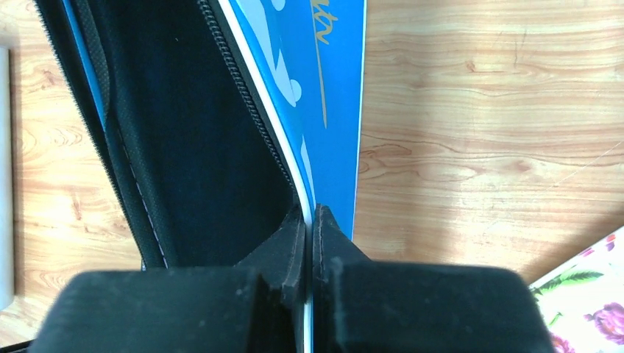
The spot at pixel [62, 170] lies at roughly 43 centimetres from the camera.
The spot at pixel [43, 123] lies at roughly 44 centimetres from the camera.
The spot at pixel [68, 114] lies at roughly 42 centimetres from the camera.
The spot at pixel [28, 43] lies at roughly 43 centimetres from the camera.
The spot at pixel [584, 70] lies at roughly 21 centimetres from the camera.
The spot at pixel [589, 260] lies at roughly 22 centimetres from the camera.
